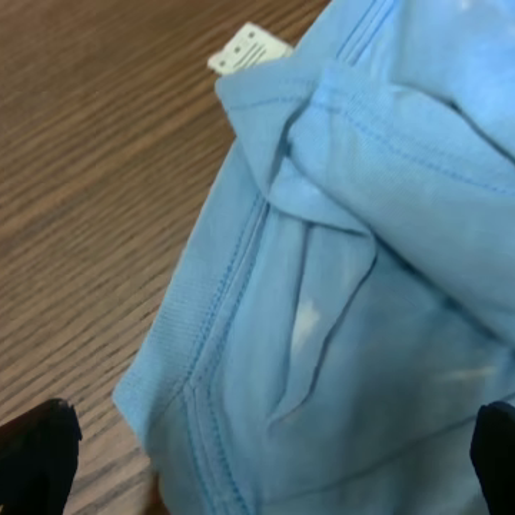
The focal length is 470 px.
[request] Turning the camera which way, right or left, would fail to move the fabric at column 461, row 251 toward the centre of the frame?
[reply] Left.
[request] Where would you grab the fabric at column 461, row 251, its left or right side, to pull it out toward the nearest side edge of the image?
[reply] Right.
